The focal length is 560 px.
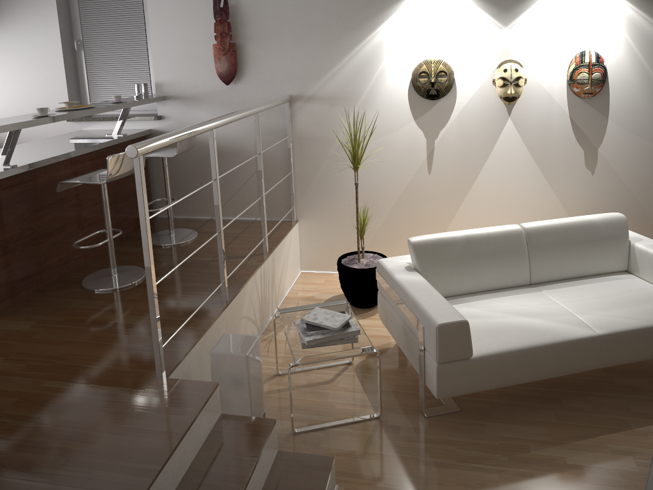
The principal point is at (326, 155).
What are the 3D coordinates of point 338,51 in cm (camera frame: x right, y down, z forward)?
(10, -81, 433)

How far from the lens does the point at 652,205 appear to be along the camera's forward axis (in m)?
4.08

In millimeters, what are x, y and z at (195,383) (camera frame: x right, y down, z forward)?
(-568, 986, 2420)

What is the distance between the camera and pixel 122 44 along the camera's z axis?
15.9ft

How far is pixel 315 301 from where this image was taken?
418cm

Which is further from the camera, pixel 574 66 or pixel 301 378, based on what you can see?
pixel 574 66

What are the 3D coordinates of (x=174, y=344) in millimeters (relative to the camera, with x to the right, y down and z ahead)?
(-748, 931, 2748)

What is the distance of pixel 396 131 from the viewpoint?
436cm

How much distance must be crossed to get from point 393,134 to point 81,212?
2353mm

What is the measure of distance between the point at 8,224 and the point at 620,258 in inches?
146

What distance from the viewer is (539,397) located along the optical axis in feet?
9.67

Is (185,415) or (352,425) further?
(352,425)

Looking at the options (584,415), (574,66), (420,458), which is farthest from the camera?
(574,66)

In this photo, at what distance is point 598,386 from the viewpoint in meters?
3.01

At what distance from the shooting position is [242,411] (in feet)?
8.65

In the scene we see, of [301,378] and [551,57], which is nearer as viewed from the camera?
[301,378]

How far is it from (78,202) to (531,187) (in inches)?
130

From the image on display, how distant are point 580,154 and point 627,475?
2275 mm

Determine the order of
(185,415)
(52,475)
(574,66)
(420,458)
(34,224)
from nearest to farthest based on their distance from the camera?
1. (52,475)
2. (185,415)
3. (420,458)
4. (34,224)
5. (574,66)

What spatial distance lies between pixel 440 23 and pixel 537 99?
911 mm

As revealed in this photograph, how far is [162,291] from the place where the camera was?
3.37 metres

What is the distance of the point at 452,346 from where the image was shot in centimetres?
261

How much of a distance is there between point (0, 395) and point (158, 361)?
0.67 m
